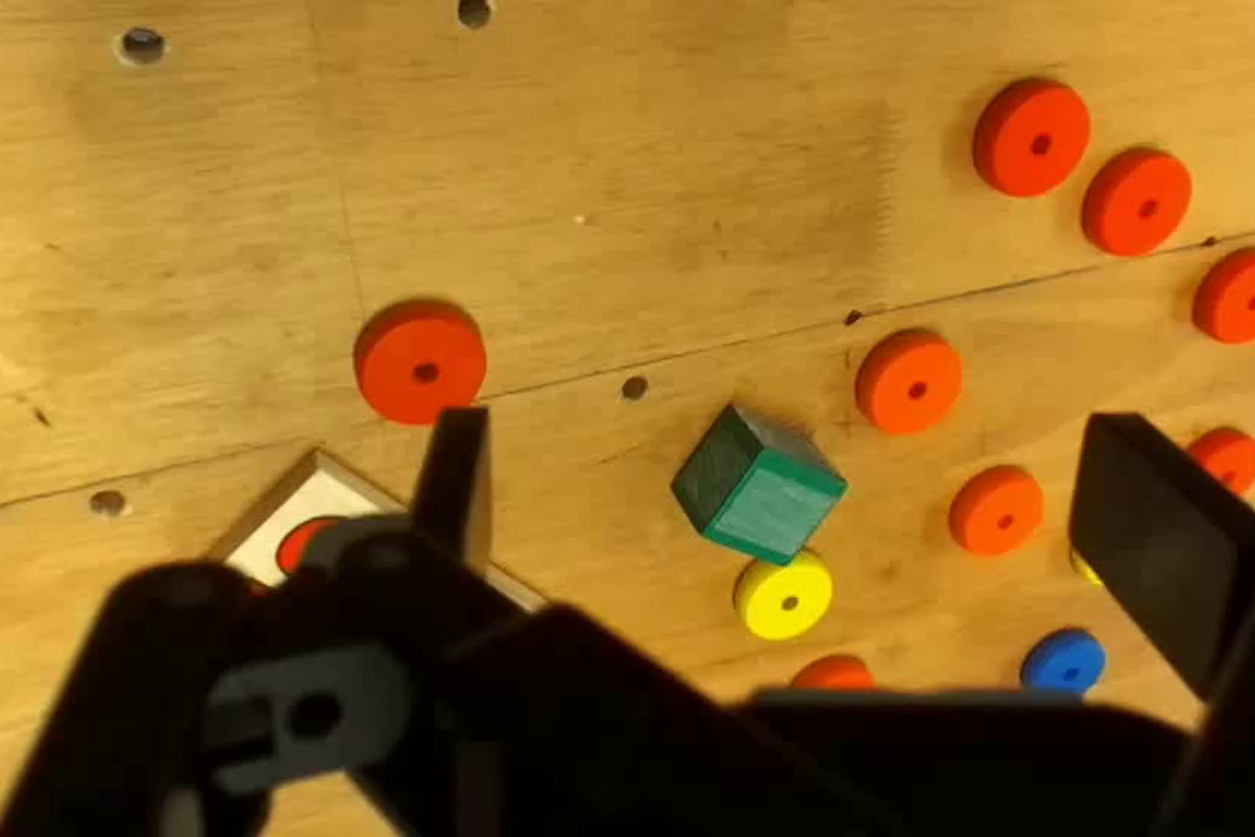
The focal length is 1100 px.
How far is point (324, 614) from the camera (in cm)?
11.2
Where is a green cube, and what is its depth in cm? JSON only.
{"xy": [760, 493], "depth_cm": 35.0}
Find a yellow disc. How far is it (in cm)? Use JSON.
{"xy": [786, 596], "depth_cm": 40.6}
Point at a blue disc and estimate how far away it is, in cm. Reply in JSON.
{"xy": [1062, 662], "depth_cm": 48.0}
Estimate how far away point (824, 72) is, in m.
0.320
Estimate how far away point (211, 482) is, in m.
0.321
